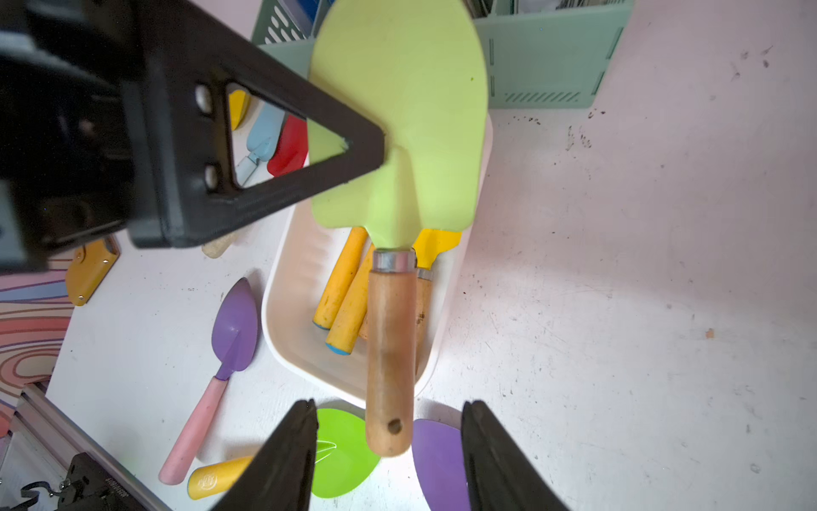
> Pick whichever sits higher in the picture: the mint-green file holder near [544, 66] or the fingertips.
the mint-green file holder near [544, 66]
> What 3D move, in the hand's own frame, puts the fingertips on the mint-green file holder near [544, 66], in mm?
right: 118 millimetres / up: 112 millimetres / forward: 206 millimetres
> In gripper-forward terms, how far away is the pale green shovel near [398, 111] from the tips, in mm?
72 millimetres
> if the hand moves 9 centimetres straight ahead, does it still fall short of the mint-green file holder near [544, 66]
yes
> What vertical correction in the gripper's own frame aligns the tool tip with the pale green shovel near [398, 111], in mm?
up: 84 millimetres
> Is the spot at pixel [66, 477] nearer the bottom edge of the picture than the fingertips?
yes
